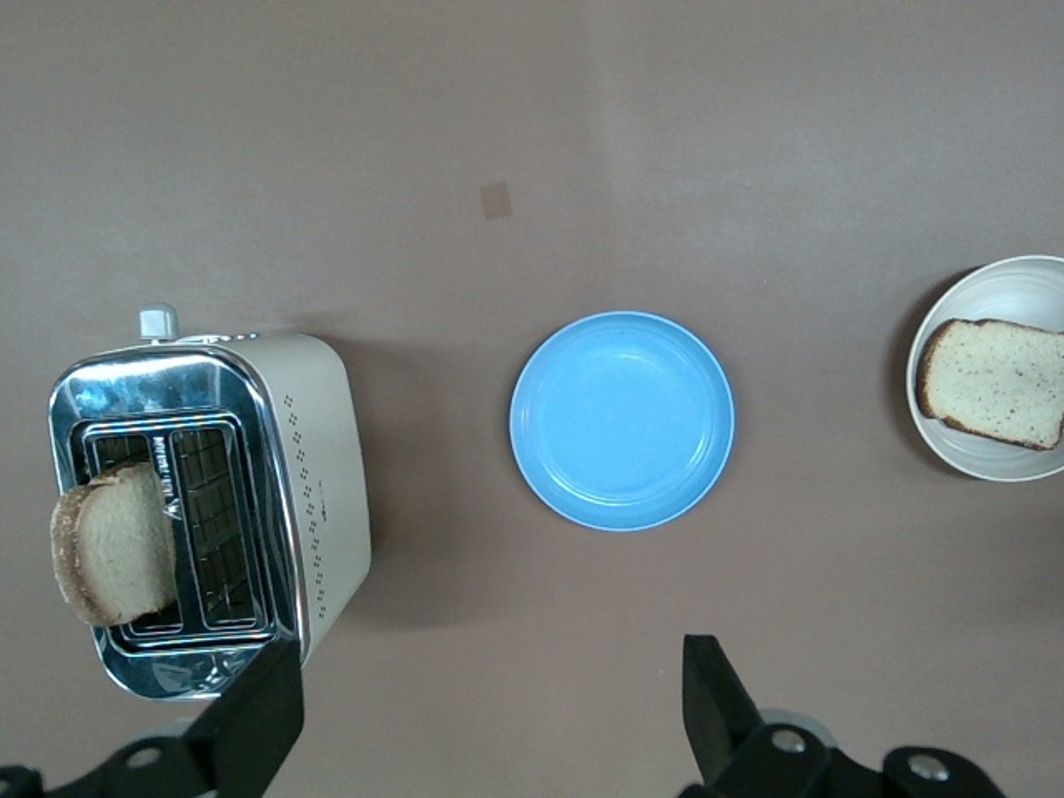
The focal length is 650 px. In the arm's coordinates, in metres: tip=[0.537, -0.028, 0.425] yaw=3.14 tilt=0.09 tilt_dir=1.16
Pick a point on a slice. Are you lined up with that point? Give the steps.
Slice: at (112, 539)
Spot straight below the gripper: (542, 395)
Gap right in the image ≈ -0.269 m
Gap up in the image ≈ -0.056 m
Image right, in the arm's axes = (cos(yaw), sin(yaw)) = (cos(3.14), sin(3.14)) = (-1.000, 0.002)
Image up, in the arm's axes = (-sin(yaw), cos(yaw)) = (-0.002, -1.000)
Move = gap right · image right + gap up · image up = -0.269 · (-1.000, 0.002) + (-0.056) · (-0.002, -1.000) = (0.269, 0.055) m
Goal = tip + move = (0.537, -0.028) + (0.269, 0.055) = (0.806, 0.027) m
Distance to move = √(0.269² + 0.055²) = 0.275 m
Lined up (within 0.02 m)? 0.275 ≥ 0.02, so no
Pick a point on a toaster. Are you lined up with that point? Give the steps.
Toaster: at (241, 423)
Spot straight below the gripper: (542, 395)
Gap right in the image ≈ -0.190 m
Gap up in the image ≈ 0.012 m, after correcting for the viewing angle (in raw pixels, the point is below the landing spot)
Image right, in the arm's axes = (cos(yaw), sin(yaw)) = (cos(3.14), sin(3.14)) = (-1.000, 0.002)
Image up, in the arm's axes = (-sin(yaw), cos(yaw)) = (-0.002, -1.000)
Move = gap right · image right + gap up · image up = -0.190 · (-1.000, 0.002) + 0.012 · (-0.002, -1.000) = (0.190, -0.012) m
Goal = tip + move = (0.537, -0.028) + (0.190, -0.012) = (0.727, -0.040) m
Distance to move = √(0.190² + (-0.012)²) = 0.190 m
Lined up (within 0.02 m)? 0.190 ≥ 0.02, so no
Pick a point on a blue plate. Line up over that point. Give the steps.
Blue plate: at (622, 411)
Spot straight below the gripper: (542, 395)
Gap right in the image ≈ 0.072 m
Gap up in the image ≈ -0.016 m
Image right, in the arm's axes = (cos(yaw), sin(yaw)) = (cos(3.14), sin(3.14)) = (-1.000, 0.002)
Image up, in the arm's axes = (-sin(yaw), cos(yaw)) = (-0.002, -1.000)
Move = gap right · image right + gap up · image up = 0.072 · (-1.000, 0.002) + (-0.016) · (-0.002, -1.000) = (-0.072, 0.016) m
Goal = tip + move = (0.537, -0.028) + (-0.072, 0.016) = (0.465, -0.012) m
Distance to move = √((-0.072)² + 0.016²) = 0.074 m
Lined up before the move (within 0.02 m)? 0.074 ≥ 0.02, so no
